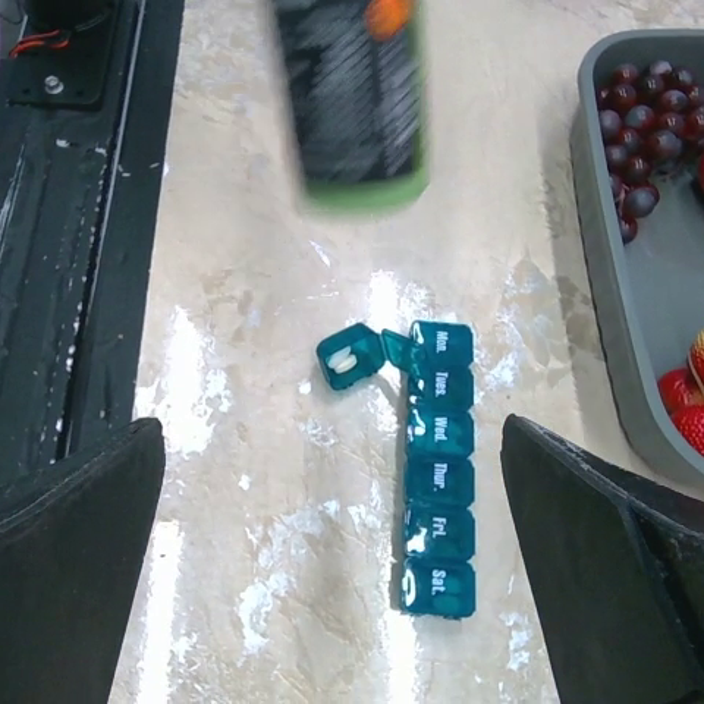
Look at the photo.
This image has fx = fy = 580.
Q1. Quick one: left or right to back the gripper off from the container strip at x=439, y=467?
A1. left

Q2. In the frame, which way do you look from the container strip at x=439, y=467 to find the pill at x=338, y=355: down or up?
A2. up

